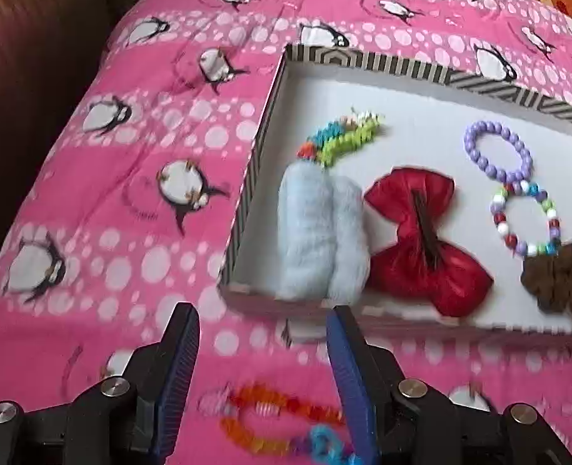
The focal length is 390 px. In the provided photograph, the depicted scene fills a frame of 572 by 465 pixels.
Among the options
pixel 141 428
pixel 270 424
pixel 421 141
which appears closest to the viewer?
pixel 141 428

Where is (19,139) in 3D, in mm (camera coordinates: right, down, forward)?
(-325, -114, 381)

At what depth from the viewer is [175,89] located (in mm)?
311

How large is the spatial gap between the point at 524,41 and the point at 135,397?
0.514 meters

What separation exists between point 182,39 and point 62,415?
36.3 cm

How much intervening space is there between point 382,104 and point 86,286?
27.0 centimetres

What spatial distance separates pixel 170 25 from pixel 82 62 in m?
0.230

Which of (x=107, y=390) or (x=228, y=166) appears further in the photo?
(x=228, y=166)

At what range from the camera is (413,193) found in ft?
0.783

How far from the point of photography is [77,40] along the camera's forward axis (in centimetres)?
45.6

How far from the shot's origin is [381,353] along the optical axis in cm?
9.3

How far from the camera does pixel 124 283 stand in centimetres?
22.1

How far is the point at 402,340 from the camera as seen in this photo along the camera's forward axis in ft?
0.684

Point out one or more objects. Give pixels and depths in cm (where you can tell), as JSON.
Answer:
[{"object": "multicolour bead bracelet", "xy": [526, 216]}, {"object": "green-blue bracelet", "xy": [341, 138]}, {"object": "red bow", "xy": [422, 241], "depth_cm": 22.3}, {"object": "purple bead bracelet", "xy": [497, 151]}, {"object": "orange bracelet", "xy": [279, 417]}, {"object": "grey fluffy scrunchie", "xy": [319, 241], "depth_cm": 19.3}]

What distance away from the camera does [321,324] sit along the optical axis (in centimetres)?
20.7

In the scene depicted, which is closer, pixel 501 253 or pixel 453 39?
pixel 501 253

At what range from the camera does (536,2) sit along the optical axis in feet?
1.255

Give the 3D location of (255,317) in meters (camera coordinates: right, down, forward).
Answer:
(-0.017, 0.048, 0.214)
